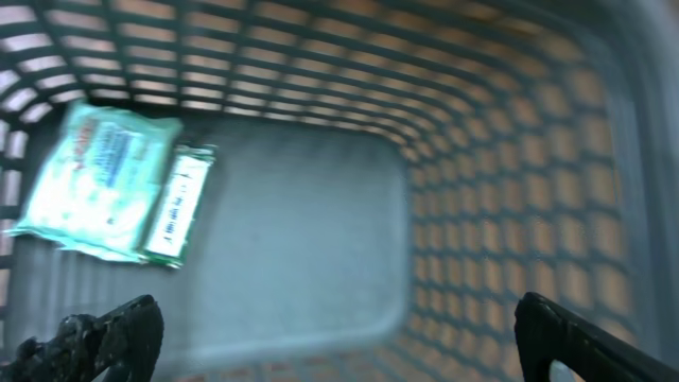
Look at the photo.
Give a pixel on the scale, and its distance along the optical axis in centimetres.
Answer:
No scale visible
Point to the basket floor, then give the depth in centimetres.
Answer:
column 309, row 233, 36 centimetres
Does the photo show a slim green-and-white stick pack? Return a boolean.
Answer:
True
